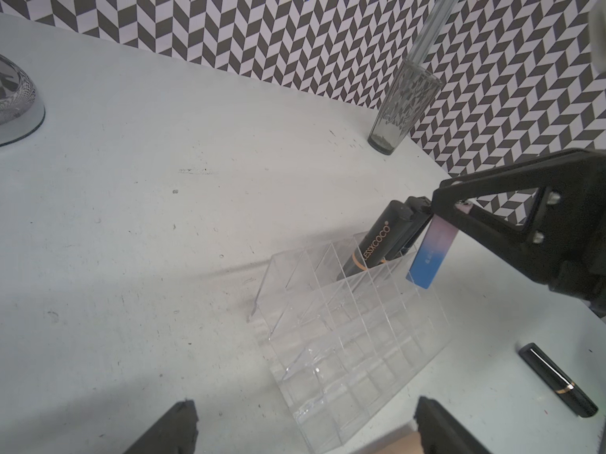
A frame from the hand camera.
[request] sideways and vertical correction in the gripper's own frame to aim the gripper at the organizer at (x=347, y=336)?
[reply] 1.8 in to the right, then 3.1 in down
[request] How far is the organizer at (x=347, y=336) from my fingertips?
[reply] 5.9 in
